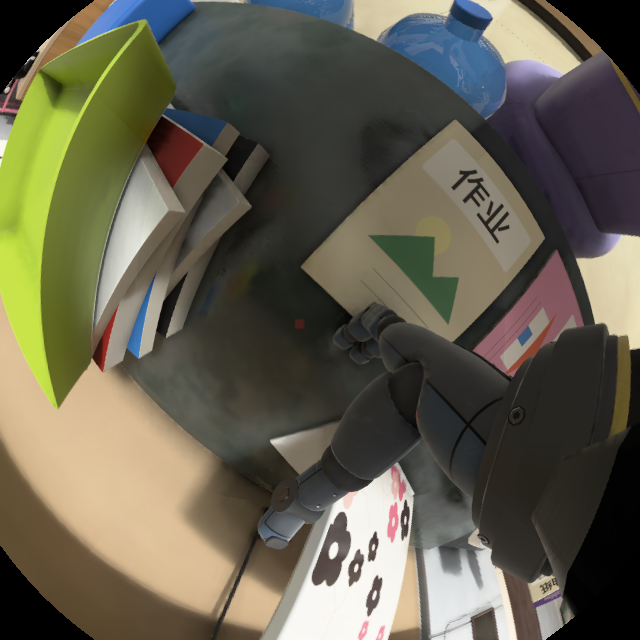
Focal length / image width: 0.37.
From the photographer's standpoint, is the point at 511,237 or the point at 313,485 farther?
the point at 511,237

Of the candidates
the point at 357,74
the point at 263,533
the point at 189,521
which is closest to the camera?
the point at 263,533

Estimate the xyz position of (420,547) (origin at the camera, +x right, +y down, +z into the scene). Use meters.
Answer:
(0.254, 0.575, 0.357)

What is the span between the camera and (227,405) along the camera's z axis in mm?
255

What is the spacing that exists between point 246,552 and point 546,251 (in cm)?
53.6

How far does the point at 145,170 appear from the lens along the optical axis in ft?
0.254

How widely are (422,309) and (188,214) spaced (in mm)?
199

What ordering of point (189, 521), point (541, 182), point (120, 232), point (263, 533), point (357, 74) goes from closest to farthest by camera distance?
point (263, 533) < point (120, 232) < point (357, 74) < point (189, 521) < point (541, 182)

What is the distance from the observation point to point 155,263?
0.129 meters

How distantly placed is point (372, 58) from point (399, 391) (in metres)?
0.286

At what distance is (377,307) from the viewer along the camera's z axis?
0.140 m

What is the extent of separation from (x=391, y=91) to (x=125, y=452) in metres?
0.517

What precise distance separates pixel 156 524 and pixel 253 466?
0.171m

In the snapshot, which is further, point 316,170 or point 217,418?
point 217,418

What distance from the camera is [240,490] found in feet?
0.975

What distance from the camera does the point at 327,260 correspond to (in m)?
0.189

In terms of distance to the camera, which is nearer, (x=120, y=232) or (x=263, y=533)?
(x=263, y=533)

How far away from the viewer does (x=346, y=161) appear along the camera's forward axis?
166mm

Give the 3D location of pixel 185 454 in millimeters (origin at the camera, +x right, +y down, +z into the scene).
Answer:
(-207, 207, 280)

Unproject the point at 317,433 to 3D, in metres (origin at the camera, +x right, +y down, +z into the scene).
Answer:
(-0.003, 0.127, 0.243)

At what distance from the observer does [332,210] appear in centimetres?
18.0

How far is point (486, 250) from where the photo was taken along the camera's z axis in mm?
167

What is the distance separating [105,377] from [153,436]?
0.400 feet
